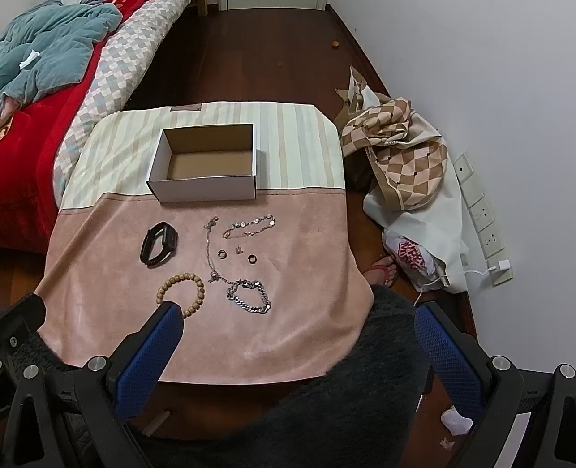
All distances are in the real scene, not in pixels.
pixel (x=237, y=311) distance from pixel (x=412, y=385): 27 cm.
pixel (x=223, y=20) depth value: 167 cm.
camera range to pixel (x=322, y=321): 40 cm.
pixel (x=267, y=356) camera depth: 38 cm.
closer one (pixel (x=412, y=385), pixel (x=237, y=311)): Pixel (x=412, y=385).
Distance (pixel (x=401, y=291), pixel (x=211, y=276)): 70 cm.
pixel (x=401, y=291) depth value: 88 cm.
